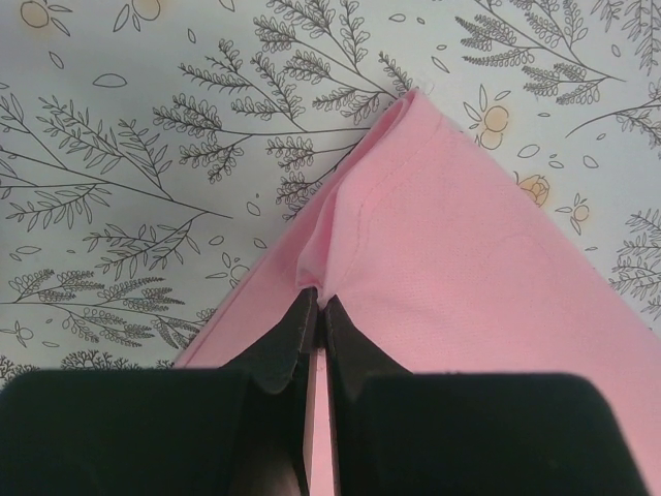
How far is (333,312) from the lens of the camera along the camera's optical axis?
117 mm

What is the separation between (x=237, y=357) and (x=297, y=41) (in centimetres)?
11.7

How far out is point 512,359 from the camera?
20.5 centimetres

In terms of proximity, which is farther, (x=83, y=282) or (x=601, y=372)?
(x=601, y=372)

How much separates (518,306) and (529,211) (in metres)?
0.047

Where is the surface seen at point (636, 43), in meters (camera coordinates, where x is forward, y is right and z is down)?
(0.162, 0.127, -0.084)

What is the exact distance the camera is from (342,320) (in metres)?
0.110

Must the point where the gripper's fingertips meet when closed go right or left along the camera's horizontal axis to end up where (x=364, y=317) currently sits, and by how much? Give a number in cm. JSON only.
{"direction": "right", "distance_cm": 2.0}

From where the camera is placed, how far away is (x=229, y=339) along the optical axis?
0.183 m

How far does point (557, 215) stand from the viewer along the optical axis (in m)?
0.184

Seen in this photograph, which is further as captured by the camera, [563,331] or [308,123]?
[563,331]

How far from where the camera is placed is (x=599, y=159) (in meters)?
0.177

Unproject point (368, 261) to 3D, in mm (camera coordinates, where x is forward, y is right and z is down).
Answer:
(176, 20, 4)

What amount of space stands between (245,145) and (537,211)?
13.1 centimetres

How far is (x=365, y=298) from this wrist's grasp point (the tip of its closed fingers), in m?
0.039

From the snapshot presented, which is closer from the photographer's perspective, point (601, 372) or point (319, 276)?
point (319, 276)

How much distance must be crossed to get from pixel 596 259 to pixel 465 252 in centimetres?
7.1

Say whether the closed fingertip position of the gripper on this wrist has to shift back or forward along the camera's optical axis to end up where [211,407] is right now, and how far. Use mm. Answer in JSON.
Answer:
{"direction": "back", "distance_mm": 117}

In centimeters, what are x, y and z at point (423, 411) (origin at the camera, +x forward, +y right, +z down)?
(3.2, 0.8, 1.3)

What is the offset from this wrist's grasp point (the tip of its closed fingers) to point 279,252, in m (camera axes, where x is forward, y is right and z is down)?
(0.023, -0.017, -0.018)

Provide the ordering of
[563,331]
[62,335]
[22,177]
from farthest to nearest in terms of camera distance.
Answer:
[563,331], [62,335], [22,177]

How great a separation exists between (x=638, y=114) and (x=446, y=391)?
0.659 ft

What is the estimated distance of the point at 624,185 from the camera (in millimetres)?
183

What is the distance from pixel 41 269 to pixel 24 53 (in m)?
0.081

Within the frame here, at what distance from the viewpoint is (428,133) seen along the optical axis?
0.161 meters

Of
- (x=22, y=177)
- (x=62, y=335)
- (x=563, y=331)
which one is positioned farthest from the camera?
(x=563, y=331)

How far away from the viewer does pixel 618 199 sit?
18.5 centimetres
